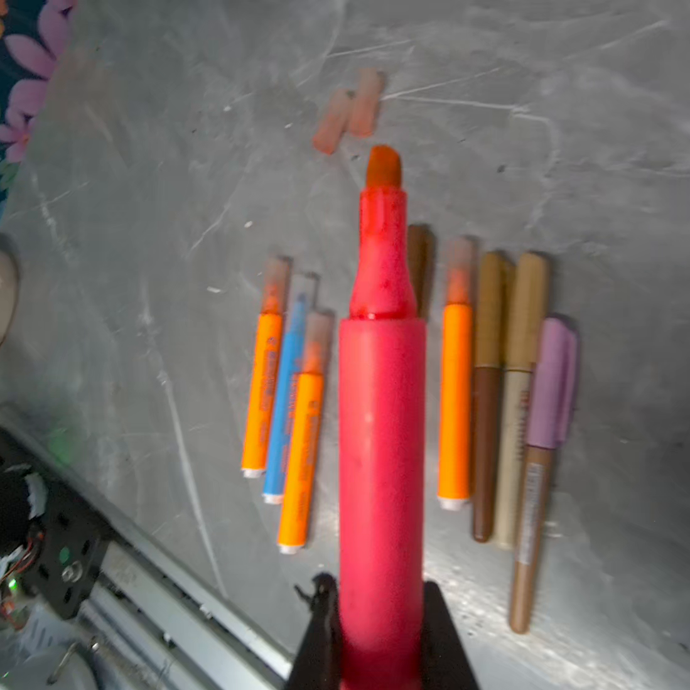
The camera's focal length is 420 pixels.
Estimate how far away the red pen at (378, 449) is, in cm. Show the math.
Actual size ≈ 1.4 cm
Edge pixels: (339, 449), (424, 449)
Size in the image = 424 - 339 = 85 px
Distance = focal length · actual size / size in the image = 420 · 1.4 / 85 = 6.9 cm
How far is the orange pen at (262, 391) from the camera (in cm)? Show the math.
Actual size ≈ 13.6 cm
Edge pixels: (252, 477), (278, 257)
Size in the image = √((278 - 252)² + (477 - 257)²) = 222 px
Distance = focal length · actual size / size in the image = 420 · 13.6 / 222 = 25.7 cm
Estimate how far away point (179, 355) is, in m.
0.318
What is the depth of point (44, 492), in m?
0.339
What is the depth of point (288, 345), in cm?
26.5
